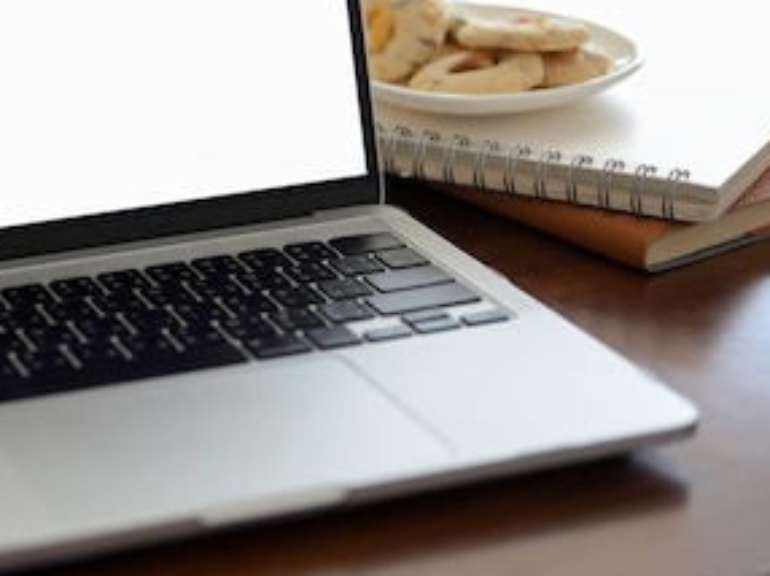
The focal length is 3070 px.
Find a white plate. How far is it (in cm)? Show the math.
Position in the image: (520, 98)
Endpoints: (378, 100), (639, 55)
Size in the image = √((639 - 378)² + (100 - 55)²) = 265 px
True size ≈ 10.6 cm
Distance from the camera = focal length × true size / size in the image = 3070 × 10.6 / 265 = 122.8 cm
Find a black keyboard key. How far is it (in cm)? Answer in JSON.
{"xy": [109, 370], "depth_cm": 101.9}
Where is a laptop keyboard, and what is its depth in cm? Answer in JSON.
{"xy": [84, 329], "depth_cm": 104.7}
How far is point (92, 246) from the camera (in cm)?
110.4
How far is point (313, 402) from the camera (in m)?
1.003
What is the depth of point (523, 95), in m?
1.180
